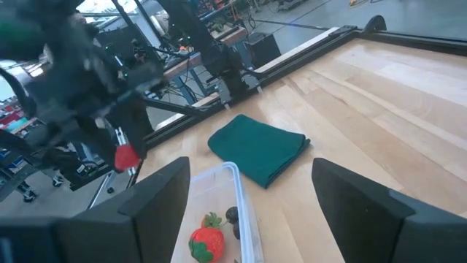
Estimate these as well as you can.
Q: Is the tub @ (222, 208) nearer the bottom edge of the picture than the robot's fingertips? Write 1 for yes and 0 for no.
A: 1
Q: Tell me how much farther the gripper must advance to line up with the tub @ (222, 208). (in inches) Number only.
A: 8.4
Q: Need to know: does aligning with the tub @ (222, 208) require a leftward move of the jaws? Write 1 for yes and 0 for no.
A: 1
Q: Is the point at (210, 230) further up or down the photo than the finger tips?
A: down
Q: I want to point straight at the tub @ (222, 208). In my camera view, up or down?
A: down
